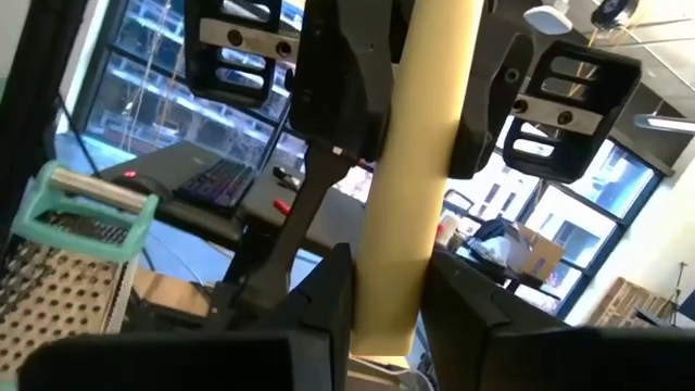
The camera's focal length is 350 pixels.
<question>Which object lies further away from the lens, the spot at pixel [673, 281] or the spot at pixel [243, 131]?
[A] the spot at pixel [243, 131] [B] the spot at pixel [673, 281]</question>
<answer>[B] the spot at pixel [673, 281]</answer>
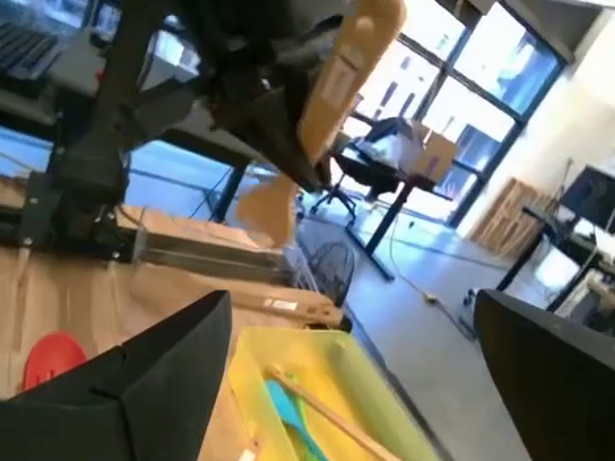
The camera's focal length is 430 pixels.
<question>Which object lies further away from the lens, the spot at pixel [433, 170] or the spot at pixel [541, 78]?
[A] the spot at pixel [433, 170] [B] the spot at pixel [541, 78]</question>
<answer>[B] the spot at pixel [541, 78]</answer>
